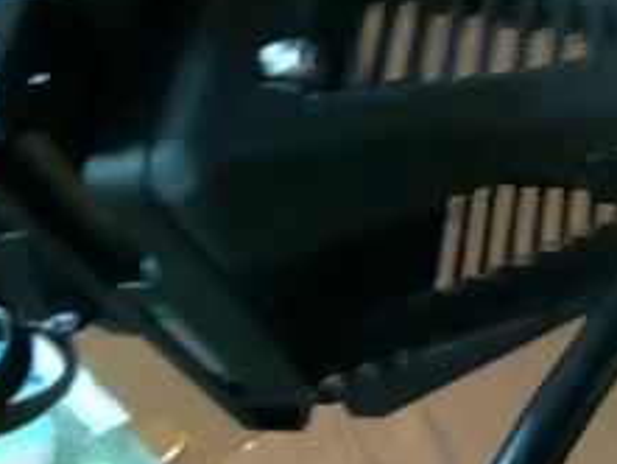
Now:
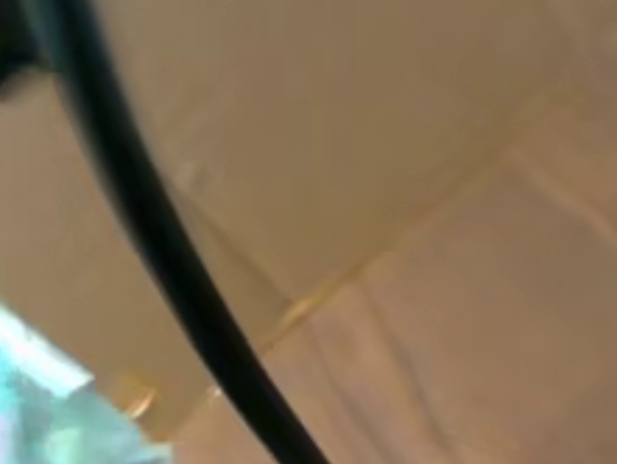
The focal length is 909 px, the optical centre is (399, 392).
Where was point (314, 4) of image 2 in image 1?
hidden
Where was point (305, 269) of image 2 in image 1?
hidden
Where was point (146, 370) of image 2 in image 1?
[183, 417]
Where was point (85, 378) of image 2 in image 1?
[123, 418]
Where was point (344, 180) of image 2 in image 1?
hidden
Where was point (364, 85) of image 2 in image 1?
hidden
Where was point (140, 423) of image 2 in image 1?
out of view
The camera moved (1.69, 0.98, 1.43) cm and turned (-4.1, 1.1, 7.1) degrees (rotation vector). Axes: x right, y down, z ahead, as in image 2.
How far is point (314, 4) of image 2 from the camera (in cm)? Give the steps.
In image 1: hidden, so can't triangulate
Depth ~ 79.4 cm
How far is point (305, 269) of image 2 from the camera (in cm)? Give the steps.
In image 1: hidden, so can't triangulate
Depth ~ 92.3 cm
